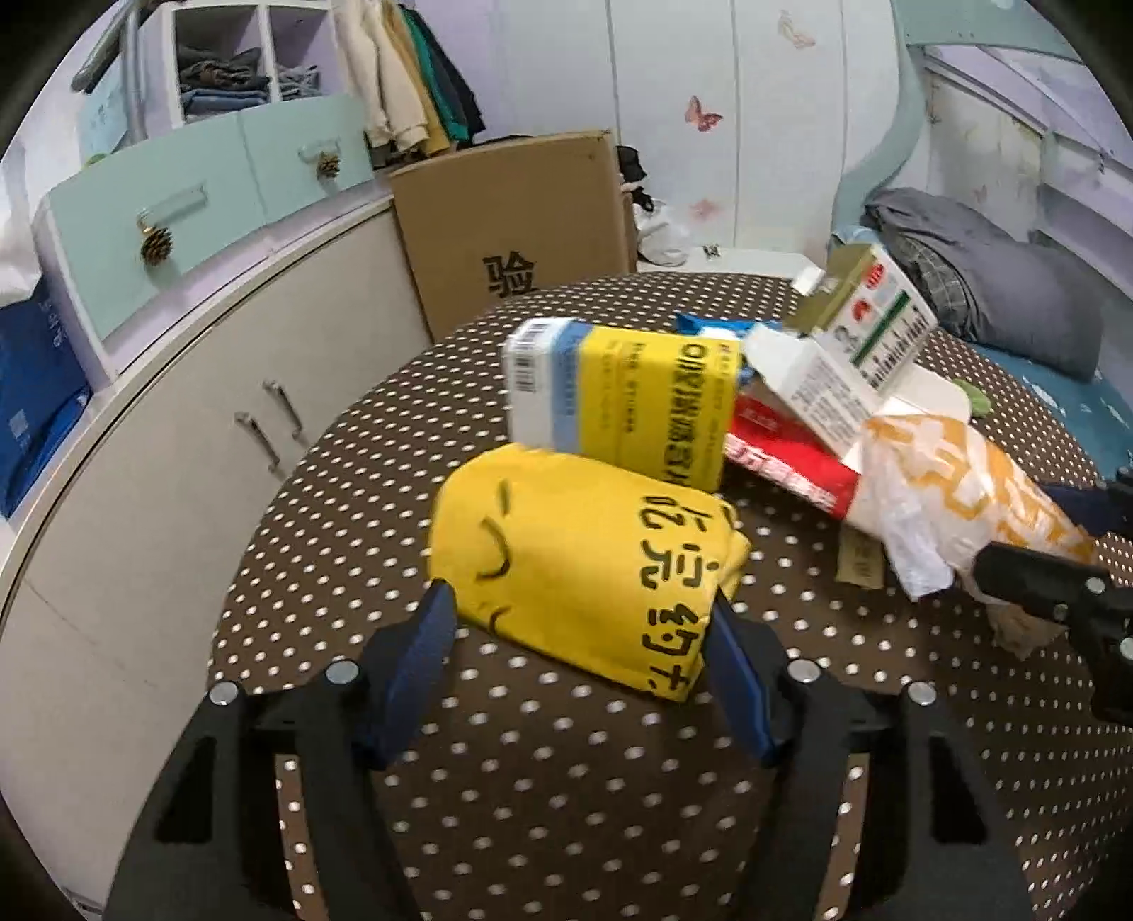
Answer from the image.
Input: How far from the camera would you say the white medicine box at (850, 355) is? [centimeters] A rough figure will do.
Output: 14 cm
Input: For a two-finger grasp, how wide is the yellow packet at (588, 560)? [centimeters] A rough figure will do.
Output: 6 cm
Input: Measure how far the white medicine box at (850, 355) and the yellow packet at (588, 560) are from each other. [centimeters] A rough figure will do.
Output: 13 cm
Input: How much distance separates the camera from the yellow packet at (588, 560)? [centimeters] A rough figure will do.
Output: 12 cm
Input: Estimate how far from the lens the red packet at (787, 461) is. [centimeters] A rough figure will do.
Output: 15 cm
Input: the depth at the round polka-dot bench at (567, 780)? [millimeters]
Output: 107 mm
